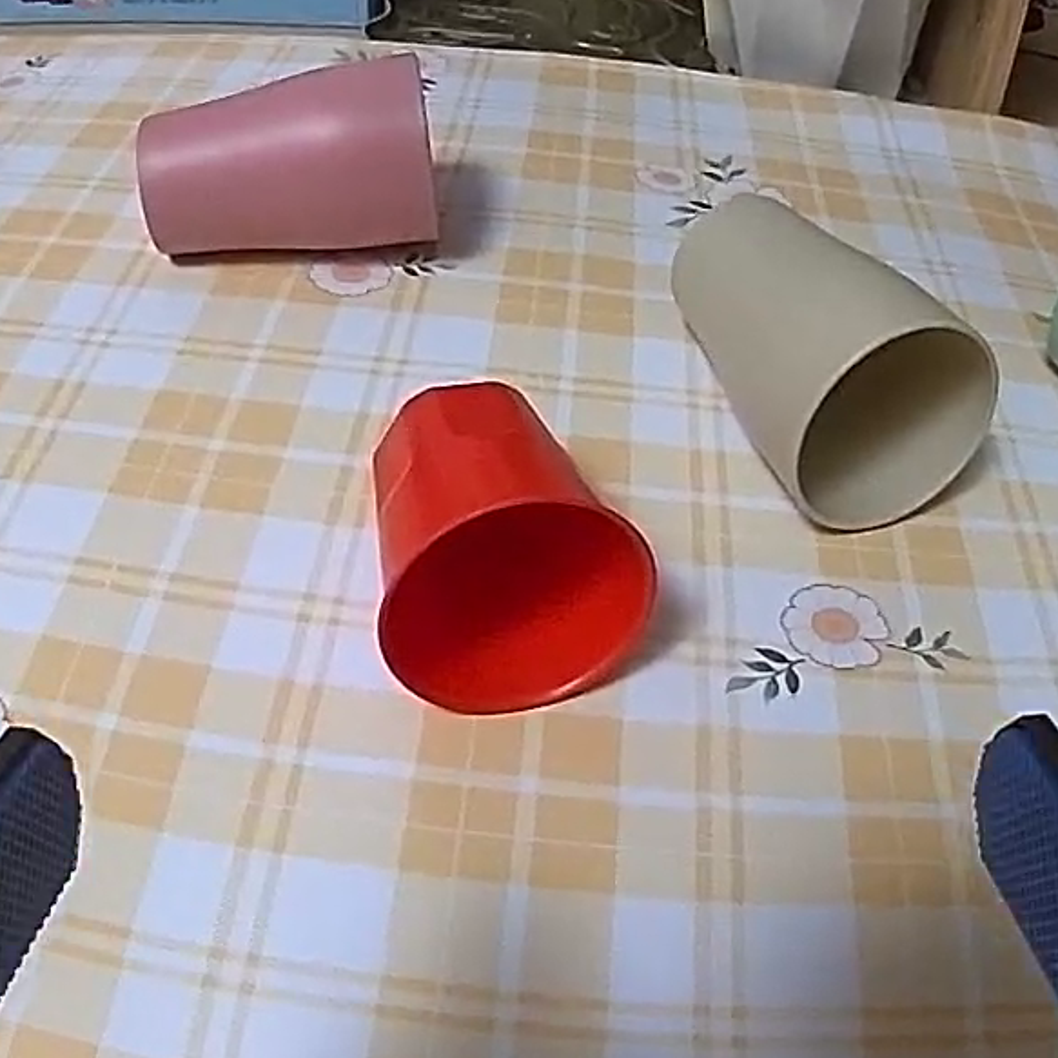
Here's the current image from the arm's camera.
- Reading the image from left to right, which do you come to first, the beige cup at (835, 329) or the red cup at (523, 592)?
A) the beige cup B) the red cup
- B) the red cup
- If a robot used the red cup at (523, 592)'s position as its estimate of where the beige cup at (835, 329) is, which way would that estimate be off in the image, right or left?
A) left B) right
- A) left
- Discarding the one that sits higher in the picture, which of the red cup at (523, 592) or the beige cup at (835, 329) is kept?
A) the beige cup B) the red cup
- B) the red cup
